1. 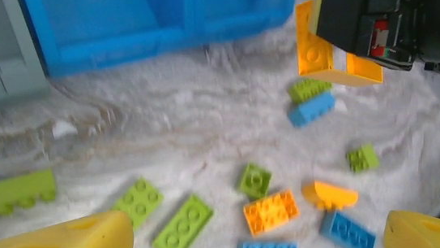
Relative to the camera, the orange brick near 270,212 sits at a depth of 35.3 cm.
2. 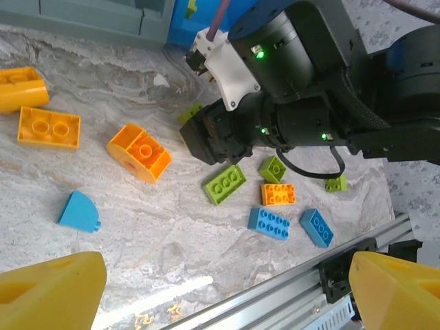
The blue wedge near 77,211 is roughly 3.4 cm across.
